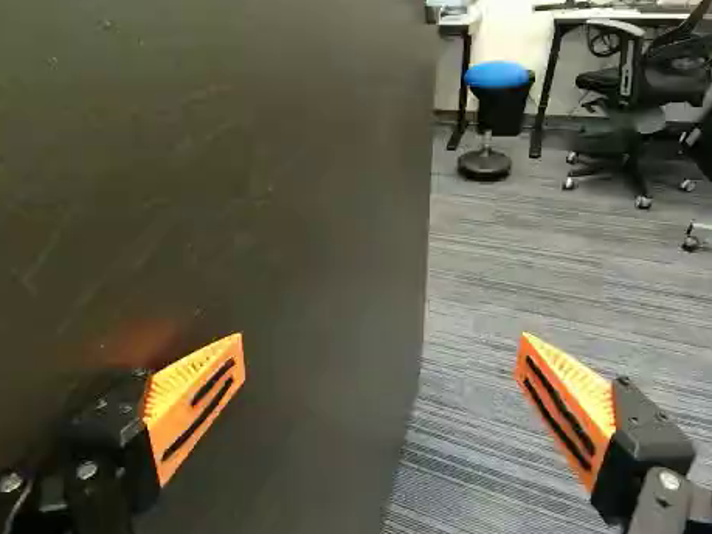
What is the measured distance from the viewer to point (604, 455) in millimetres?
113

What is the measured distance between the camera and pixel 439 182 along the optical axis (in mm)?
2199

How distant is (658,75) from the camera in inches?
61.82

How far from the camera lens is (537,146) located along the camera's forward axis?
94.54 inches

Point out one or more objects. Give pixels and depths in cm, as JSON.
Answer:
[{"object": "carpet", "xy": [495, 322], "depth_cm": 132.5}]

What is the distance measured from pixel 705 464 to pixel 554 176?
1.662m

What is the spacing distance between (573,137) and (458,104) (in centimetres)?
89.7

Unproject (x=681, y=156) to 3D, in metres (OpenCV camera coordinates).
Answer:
(2.066, -0.705, 2.228)

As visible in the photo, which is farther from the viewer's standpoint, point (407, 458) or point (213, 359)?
point (407, 458)

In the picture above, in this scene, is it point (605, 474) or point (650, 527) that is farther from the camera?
point (605, 474)

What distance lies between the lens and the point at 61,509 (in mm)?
103

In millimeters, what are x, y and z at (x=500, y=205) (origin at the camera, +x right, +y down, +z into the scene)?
(772, -330, 1940)

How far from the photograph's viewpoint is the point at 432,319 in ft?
4.453

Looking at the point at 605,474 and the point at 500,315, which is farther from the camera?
the point at 500,315

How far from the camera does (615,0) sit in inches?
84.32

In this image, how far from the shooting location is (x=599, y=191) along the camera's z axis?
77.59 inches

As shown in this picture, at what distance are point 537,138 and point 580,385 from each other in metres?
2.739

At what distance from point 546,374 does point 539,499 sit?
3.192ft
